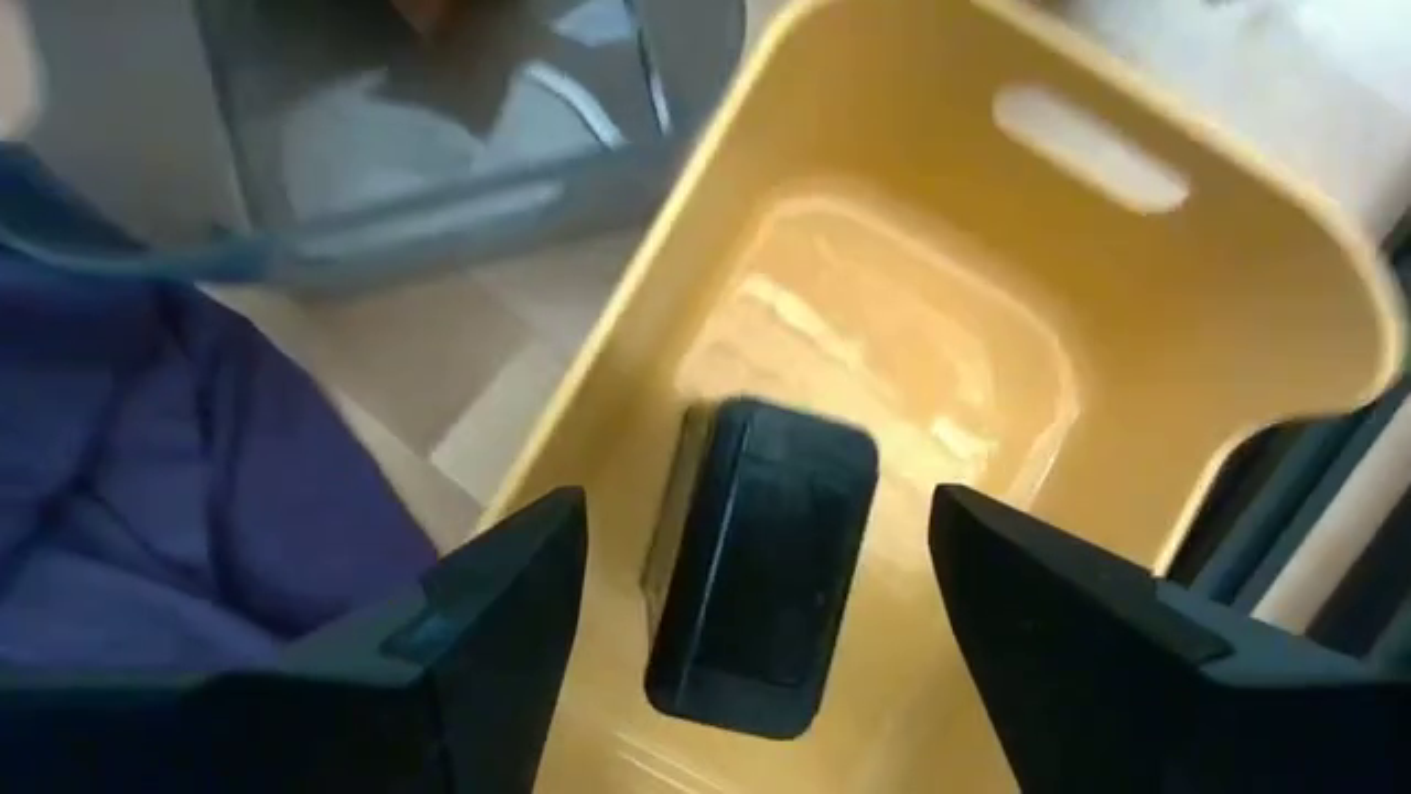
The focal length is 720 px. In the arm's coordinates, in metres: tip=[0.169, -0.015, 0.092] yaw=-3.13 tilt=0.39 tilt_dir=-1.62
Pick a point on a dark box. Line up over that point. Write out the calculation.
Dark box: pixel (759, 561)
Spot straight below the gripper: (762, 504)
Offset right in the image ≈ -0.001 m
Offset up in the image ≈ -0.011 m
Image right, in the arm's axes = (cos(yaw), sin(yaw)) = (cos(-3.13), sin(-3.13)) = (-1.000, -0.012)
Image up, in the arm's axes = (-sin(yaw), cos(yaw)) = (0.012, -1.000)
Move = offset right * image right + offset up * image up = -0.001 * (-1.000, -0.012) + (-0.011) * (0.012, -1.000) = (0.001, 0.011) m
Goal = tip + move = (0.169, -0.015) + (0.001, 0.011) = (0.170, -0.004) m
Distance to move = sqrt(0.001^2 + 0.011^2) = 0.011 m
Lined up before moving (within 0.02 m)? 0.011 < 0.02, so yes
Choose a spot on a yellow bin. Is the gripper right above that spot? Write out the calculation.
Yellow bin: pixel (968, 287)
Spot straight below the gripper: (762, 504)
Offset right in the image ≈ 0.072 m
Offset up in the image ≈ 0.054 m
Image right, in the arm's axes = (cos(yaw), sin(yaw)) = (cos(-3.13), sin(-3.13)) = (-1.000, -0.012)
Image up, in the arm's axes = (-sin(yaw), cos(yaw)) = (0.012, -1.000)
Move = offset right * image right + offset up * image up = 0.072 * (-1.000, -0.012) + 0.054 * (0.012, -1.000) = (-0.071, -0.055) m
Goal = tip + move = (0.169, -0.015) + (-0.071, -0.055) = (0.098, -0.070) m
Distance to move = sqrt((-0.071)^2 + (-0.055)^2) = 0.090 m
Lined up (within 0.02 m)? 0.090 >= 0.02, so no
